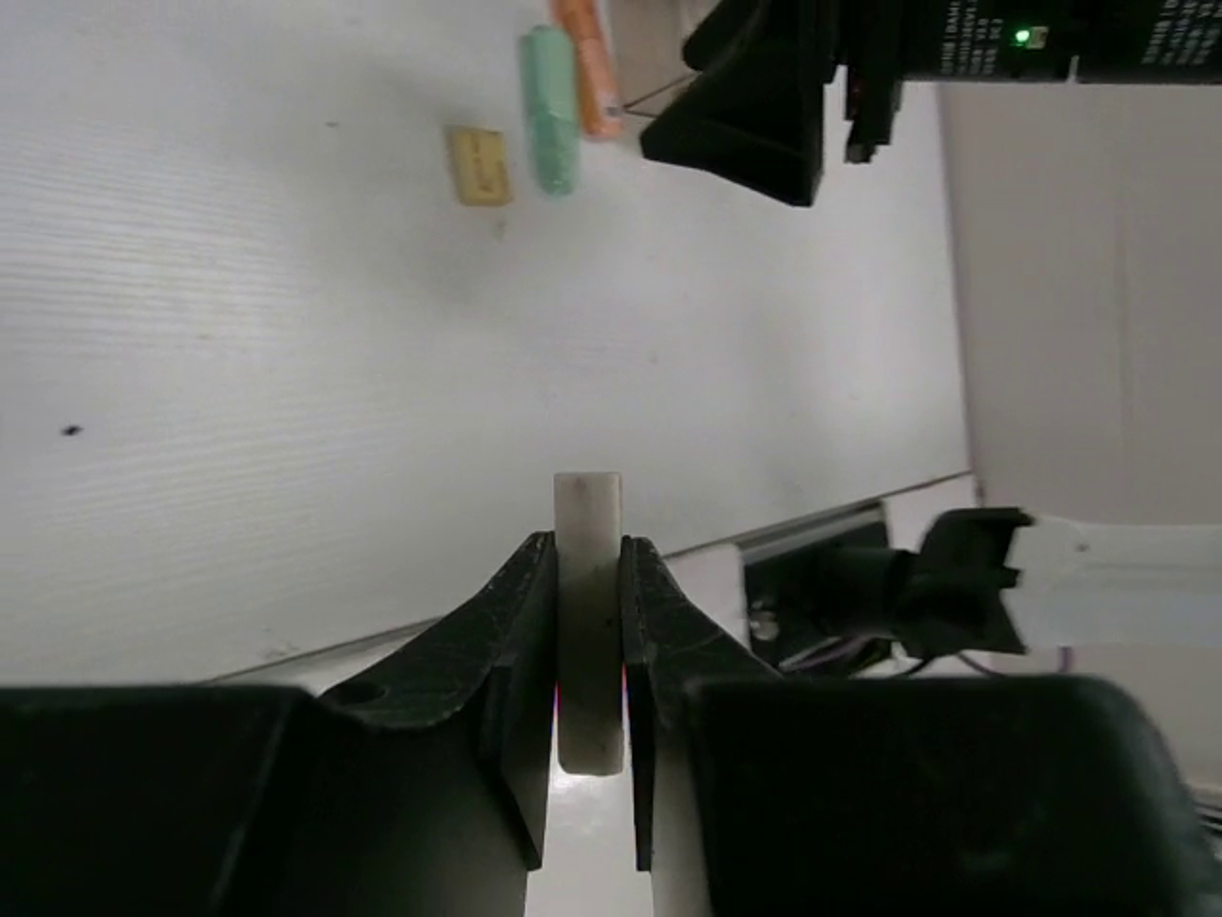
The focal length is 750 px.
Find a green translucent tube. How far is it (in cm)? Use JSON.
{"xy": [548, 58], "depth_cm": 38.0}
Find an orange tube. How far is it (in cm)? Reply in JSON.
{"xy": [592, 52], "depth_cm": 40.0}
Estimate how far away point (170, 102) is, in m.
0.269
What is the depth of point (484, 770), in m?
0.067
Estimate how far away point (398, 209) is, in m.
0.331
